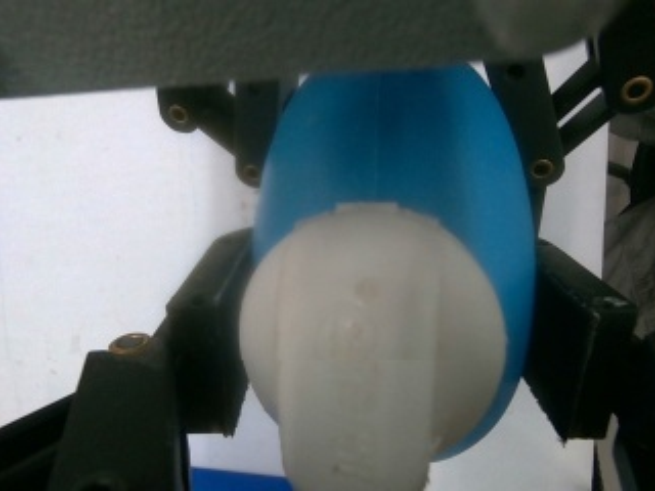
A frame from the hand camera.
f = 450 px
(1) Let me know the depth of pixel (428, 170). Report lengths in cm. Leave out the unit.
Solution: 6.6
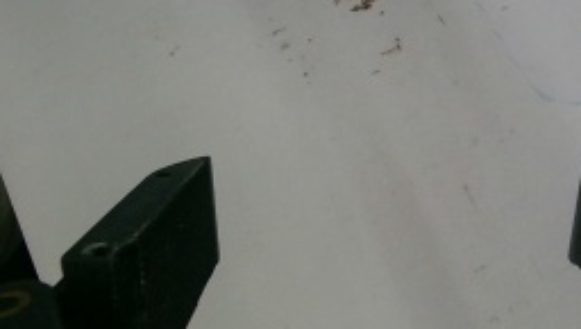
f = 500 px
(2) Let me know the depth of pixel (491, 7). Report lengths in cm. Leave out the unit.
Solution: 28.1
